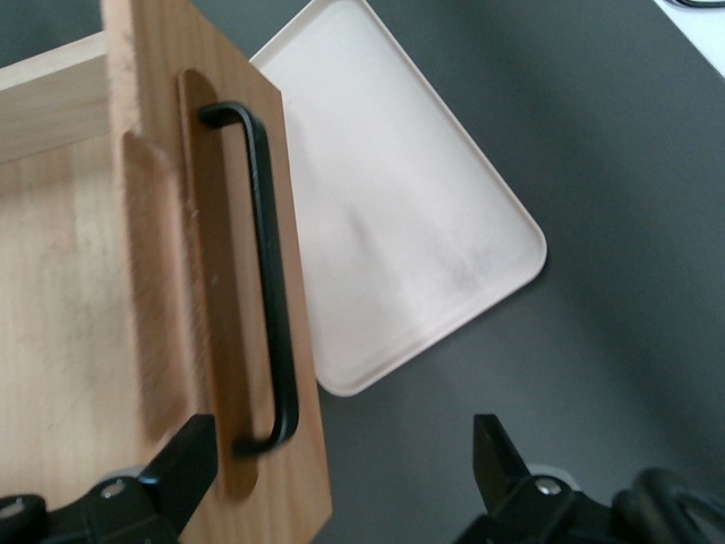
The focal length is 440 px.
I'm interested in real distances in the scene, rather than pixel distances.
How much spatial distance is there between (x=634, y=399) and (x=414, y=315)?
210 mm

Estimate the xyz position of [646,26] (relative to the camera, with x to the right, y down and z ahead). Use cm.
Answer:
(25.0, -22.1, 38.8)

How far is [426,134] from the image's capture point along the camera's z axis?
0.447 m

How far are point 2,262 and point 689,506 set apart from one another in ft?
1.304

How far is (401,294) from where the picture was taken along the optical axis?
1.473ft

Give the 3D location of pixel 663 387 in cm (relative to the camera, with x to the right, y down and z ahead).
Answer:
(25.6, 10.0, 37.5)

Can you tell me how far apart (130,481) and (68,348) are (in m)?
0.231

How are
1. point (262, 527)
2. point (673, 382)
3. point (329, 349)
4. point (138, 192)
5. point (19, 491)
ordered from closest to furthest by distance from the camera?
point (138, 192)
point (262, 527)
point (19, 491)
point (673, 382)
point (329, 349)

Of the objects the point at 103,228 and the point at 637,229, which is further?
the point at 637,229

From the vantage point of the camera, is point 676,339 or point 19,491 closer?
point 19,491

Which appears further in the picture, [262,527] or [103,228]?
[103,228]

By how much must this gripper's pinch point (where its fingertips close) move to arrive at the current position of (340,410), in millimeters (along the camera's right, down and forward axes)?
(-20, 95, 312)

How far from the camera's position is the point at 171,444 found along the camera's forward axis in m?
0.121

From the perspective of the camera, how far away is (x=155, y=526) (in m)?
0.083

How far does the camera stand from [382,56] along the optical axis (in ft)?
1.529

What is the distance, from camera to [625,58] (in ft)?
1.287

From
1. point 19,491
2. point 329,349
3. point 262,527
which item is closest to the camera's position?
point 262,527

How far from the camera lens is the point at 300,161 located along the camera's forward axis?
491 millimetres

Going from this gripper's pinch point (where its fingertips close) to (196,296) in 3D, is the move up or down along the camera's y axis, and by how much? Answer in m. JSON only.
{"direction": "up", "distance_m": 0.044}

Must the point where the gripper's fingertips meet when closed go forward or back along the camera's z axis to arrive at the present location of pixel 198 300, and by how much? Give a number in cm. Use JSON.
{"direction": "forward", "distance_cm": 2.1}

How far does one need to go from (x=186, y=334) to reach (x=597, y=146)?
38.8 cm

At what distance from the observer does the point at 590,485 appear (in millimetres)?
390

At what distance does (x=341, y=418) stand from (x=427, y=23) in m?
0.426

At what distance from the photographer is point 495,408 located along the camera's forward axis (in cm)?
41.8

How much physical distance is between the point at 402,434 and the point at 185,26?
390mm

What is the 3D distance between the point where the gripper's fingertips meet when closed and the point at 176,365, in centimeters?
6.7

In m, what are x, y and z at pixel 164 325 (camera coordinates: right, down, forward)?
(-0.078, 0.020, 0.166)
